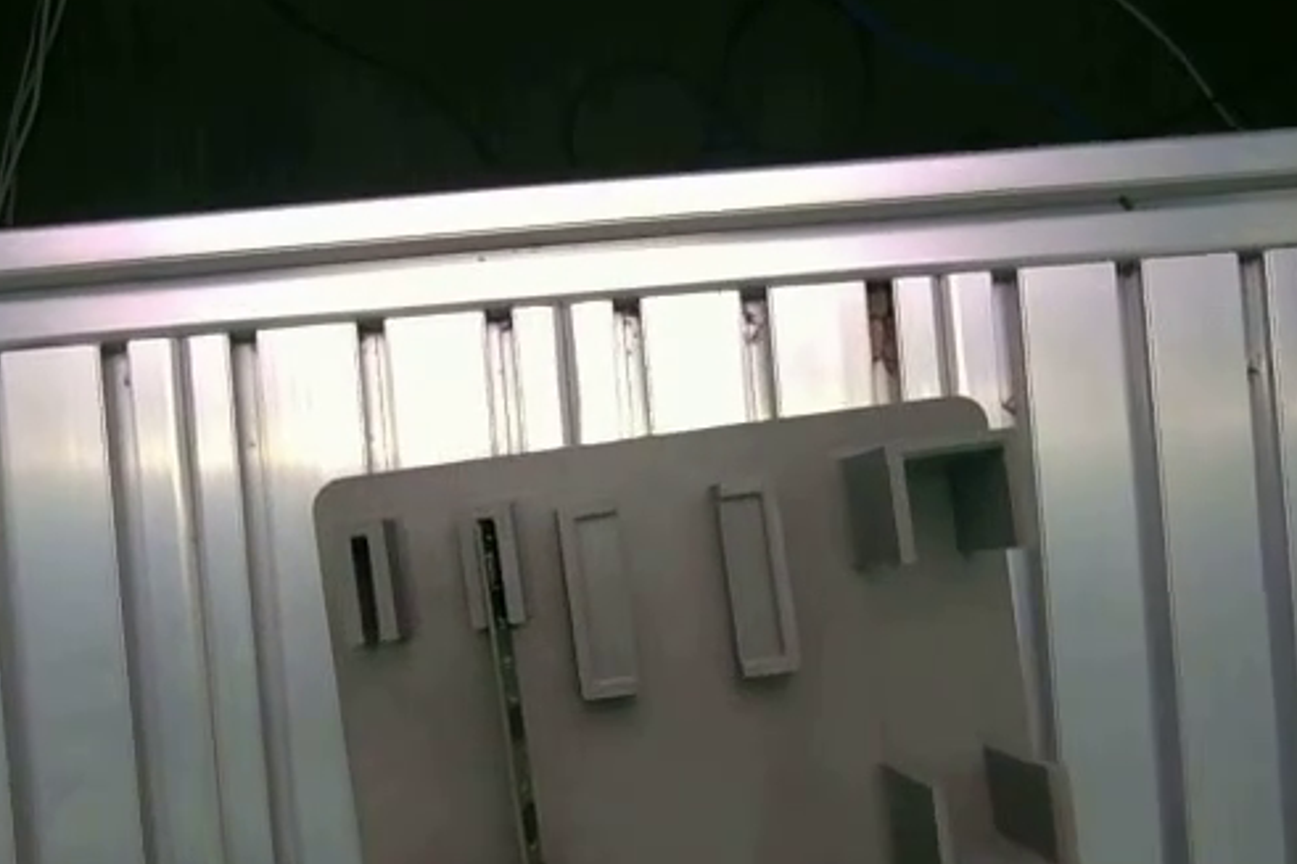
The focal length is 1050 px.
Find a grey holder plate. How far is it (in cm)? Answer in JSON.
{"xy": [767, 627], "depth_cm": 30.9}
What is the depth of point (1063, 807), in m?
0.282
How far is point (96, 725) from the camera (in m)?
0.323
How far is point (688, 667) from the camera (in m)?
0.318
